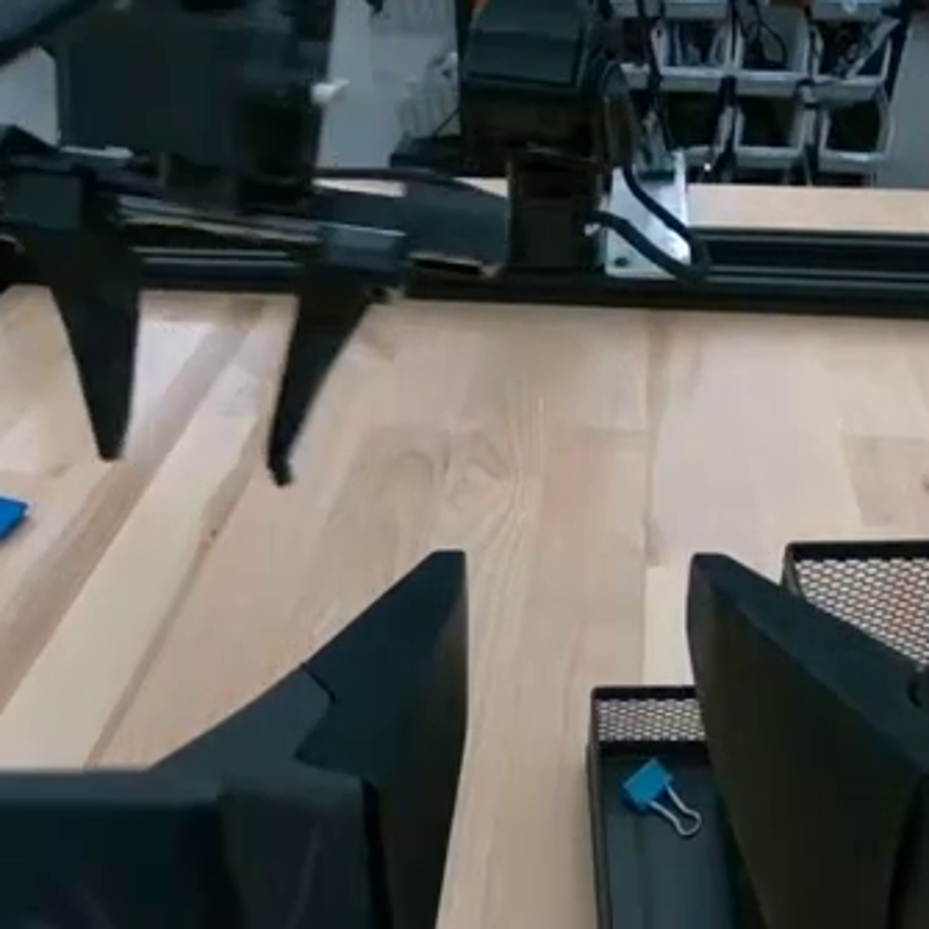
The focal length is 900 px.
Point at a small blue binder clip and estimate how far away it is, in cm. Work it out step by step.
Position in the image: (653, 800)
Endpoints: (636, 773), (684, 837)
Span in the image = sqrt((684 - 636)^2 + (837 - 773)^2) = 80 px
True span: about 2.4 cm
Depth = focal length * true span / span in the image = 900 * 2.4 / 80 = 27.0 cm
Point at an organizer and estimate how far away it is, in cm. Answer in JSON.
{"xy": [669, 883], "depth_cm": 27.0}
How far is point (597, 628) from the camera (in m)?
0.35
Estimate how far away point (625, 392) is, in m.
0.47
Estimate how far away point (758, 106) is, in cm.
201.2
